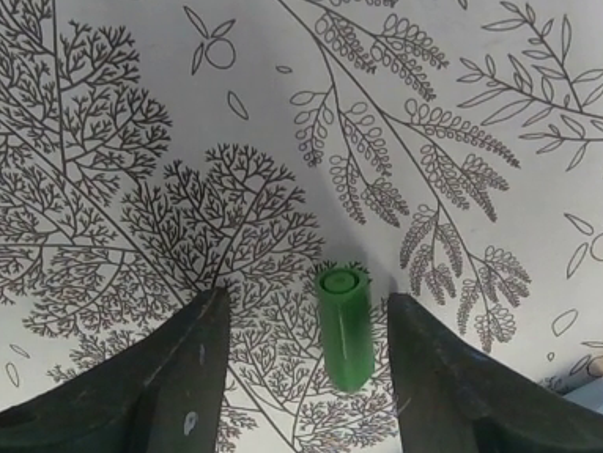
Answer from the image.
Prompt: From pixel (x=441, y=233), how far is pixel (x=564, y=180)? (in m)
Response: 0.029 m

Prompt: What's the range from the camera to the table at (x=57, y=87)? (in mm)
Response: 120 mm

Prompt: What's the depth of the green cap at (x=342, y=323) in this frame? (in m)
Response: 0.146 m

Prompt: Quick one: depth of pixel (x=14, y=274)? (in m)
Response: 0.146 m

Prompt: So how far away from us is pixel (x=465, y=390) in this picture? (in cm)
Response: 8.5 cm

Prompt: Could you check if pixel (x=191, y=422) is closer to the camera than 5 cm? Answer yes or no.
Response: no

